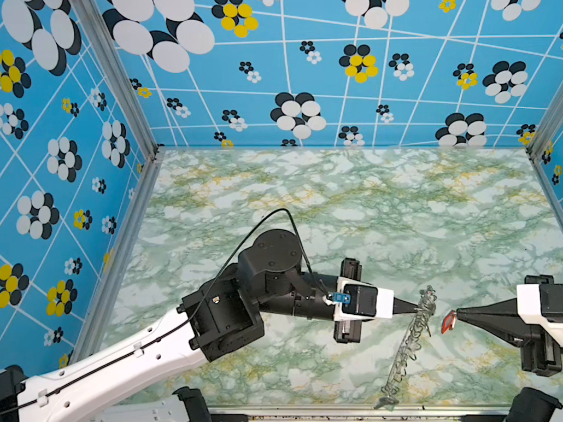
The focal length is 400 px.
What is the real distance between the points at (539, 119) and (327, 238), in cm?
72.0
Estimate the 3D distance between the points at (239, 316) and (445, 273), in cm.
63.9
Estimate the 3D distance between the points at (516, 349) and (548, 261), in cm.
25.3
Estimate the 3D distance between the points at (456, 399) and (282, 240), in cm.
58.3
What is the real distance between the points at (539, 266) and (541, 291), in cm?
67.8
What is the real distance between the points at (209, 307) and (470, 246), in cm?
74.2
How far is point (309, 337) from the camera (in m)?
0.873
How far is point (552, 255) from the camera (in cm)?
99.4
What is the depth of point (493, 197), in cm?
110.8
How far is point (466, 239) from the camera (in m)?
1.025
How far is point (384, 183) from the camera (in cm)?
114.1
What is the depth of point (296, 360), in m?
0.840
